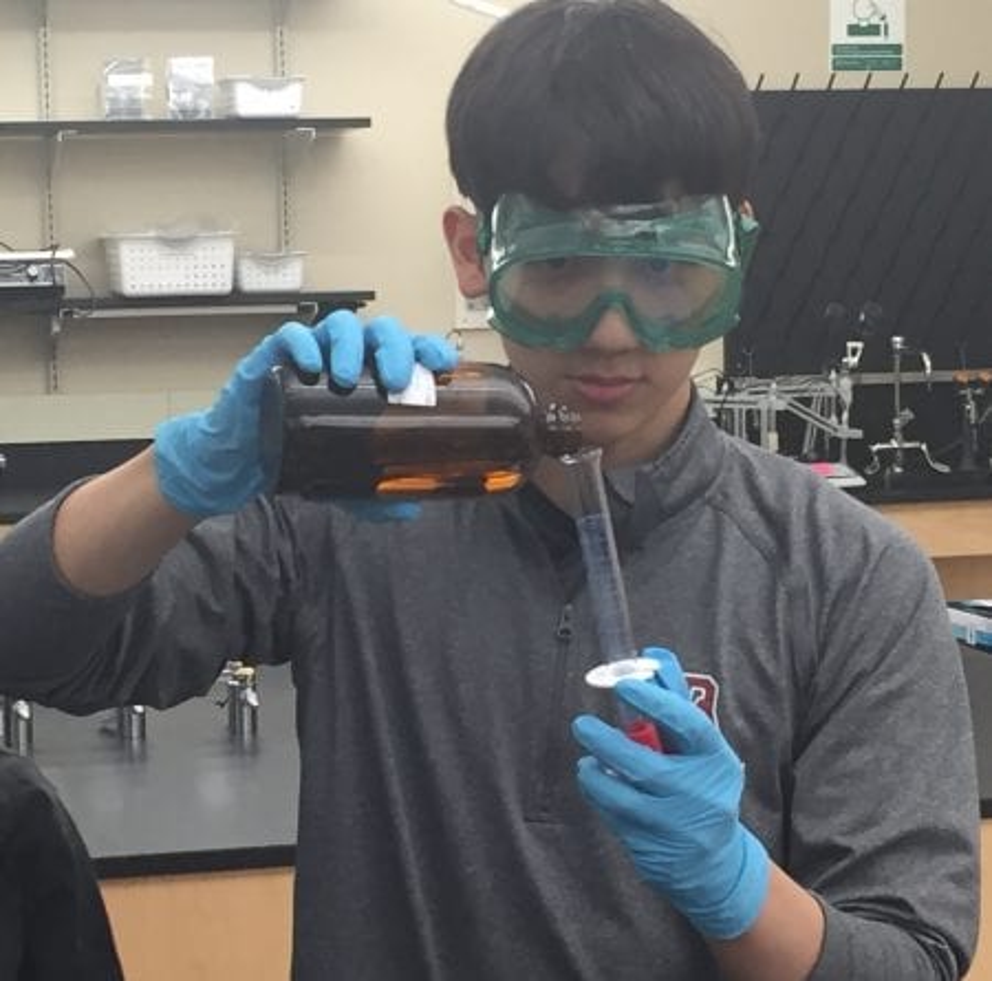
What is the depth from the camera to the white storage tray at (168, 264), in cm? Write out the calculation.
Edges: (106, 265), (235, 262)
True size across the line of sight ≈ 34.8 cm
Size in pixels = √((235 - 106)² + (265 - 262)²) = 129 px
Focal length ≈ 1650 px
Depth = focal length · true size / size in pixels = 1650 · 34.8 / 129 = 445.1 cm
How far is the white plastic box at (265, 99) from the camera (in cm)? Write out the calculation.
Edges: (217, 97), (304, 97)
True size across the line of sight ≈ 23.4 cm
Size in pixels = 304 - 217 = 87 px
Depth = focal length · true size / size in pixels = 1650 · 23.4 / 87 = 443.8 cm
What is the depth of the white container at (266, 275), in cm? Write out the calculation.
Edges: (236, 272), (305, 270)
True size across the line of sight ≈ 19.0 cm
Size in pixels = √((305 - 236)² + (272 - 270)²) = 69 px
Depth = focal length · true size / size in pixels = 1650 · 19.0 / 69 = 454.3 cm
